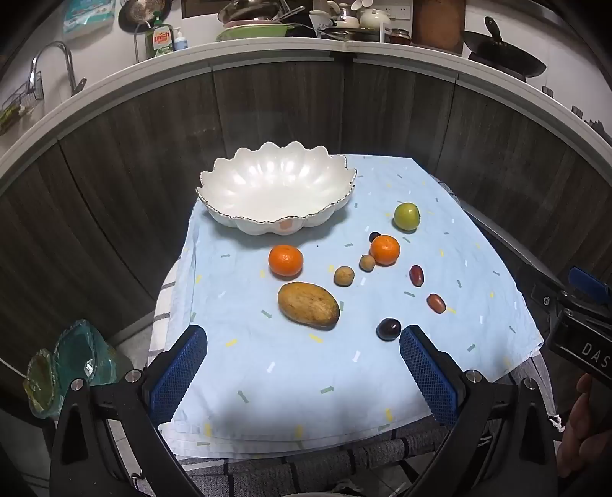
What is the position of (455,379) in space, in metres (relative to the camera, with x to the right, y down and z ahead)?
(0.053, 0.042, 0.061)

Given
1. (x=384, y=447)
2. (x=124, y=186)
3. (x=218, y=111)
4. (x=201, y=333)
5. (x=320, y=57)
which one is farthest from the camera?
(x=320, y=57)

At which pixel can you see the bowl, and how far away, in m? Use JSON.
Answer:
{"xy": [275, 187], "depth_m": 0.467}

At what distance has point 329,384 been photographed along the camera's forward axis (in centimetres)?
22.4

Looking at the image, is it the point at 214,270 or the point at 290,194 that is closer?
the point at 214,270

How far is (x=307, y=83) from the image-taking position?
1.837ft

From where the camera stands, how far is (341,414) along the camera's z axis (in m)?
0.200

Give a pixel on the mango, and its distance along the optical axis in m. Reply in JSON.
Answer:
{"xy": [309, 310], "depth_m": 0.256}

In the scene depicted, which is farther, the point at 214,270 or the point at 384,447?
the point at 214,270

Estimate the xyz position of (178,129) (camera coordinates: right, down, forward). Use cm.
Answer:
(-29.6, -31.0, 44.0)

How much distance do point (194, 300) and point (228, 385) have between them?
0.421ft

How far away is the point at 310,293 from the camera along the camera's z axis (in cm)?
26.6

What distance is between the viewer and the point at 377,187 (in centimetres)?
47.4

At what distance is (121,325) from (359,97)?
112.6 centimetres

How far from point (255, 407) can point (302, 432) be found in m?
0.056

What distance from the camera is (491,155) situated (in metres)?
0.390

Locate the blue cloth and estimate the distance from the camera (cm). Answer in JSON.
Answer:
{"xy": [268, 363], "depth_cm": 24.1}

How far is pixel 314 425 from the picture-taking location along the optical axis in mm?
194

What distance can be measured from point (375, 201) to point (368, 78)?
457 mm

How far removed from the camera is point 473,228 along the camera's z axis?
0.376 meters
